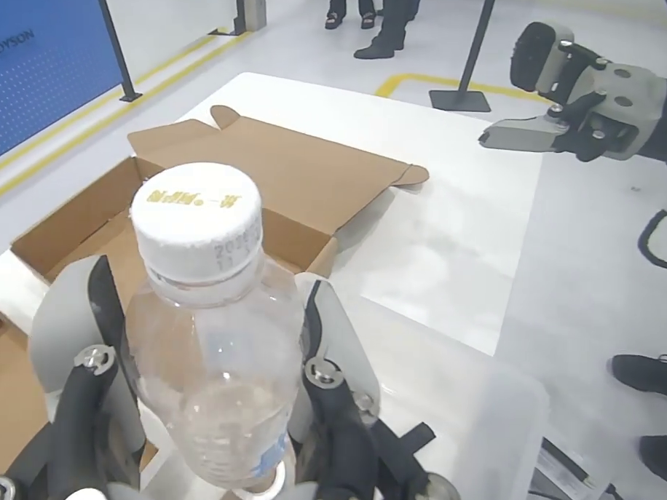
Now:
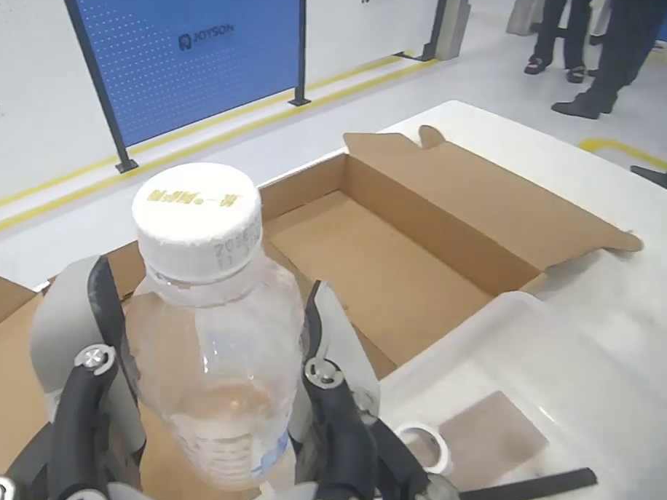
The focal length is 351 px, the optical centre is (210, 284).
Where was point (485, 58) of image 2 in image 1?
[291, 22]
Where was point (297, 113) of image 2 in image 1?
[132, 109]
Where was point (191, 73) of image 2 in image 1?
[4, 90]
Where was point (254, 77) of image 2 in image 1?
[76, 81]
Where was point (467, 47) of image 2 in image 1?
[272, 15]
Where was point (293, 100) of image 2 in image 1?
[124, 97]
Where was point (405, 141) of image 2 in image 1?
[199, 127]
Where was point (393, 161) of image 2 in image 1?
[186, 153]
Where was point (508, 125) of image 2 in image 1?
[296, 86]
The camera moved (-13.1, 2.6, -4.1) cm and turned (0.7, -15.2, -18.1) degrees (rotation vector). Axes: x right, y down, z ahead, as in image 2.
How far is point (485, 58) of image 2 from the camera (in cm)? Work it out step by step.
Match in image 1: (291, 22)
Lens distortion: too large to triangulate
Depth ≈ 280.2 cm
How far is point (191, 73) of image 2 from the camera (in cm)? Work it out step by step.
Match in image 1: (4, 90)
Lens distortion: too large to triangulate
Depth ≈ 225.1 cm
